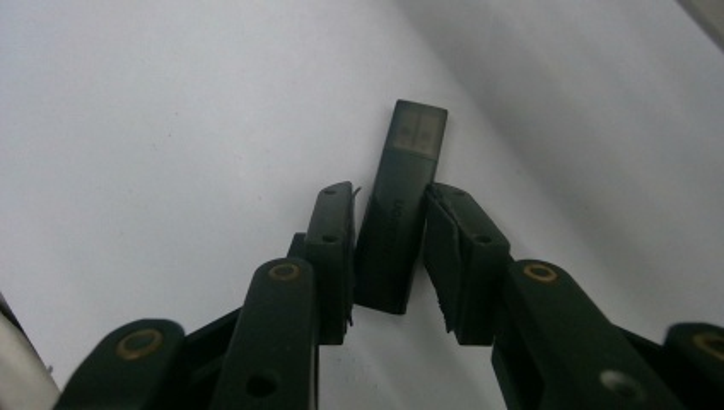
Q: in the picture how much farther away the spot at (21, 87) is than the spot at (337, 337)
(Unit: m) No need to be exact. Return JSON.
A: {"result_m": 0.05}
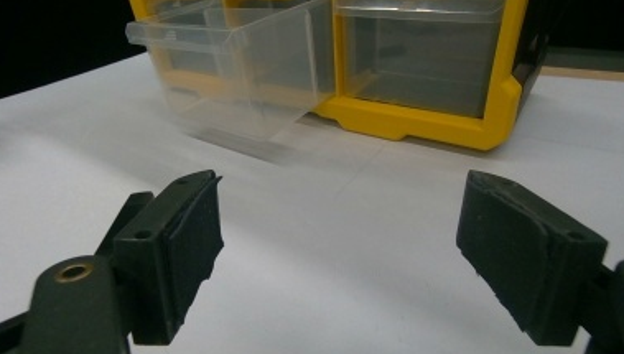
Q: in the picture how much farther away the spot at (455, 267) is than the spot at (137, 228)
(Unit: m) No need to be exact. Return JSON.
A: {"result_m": 0.11}
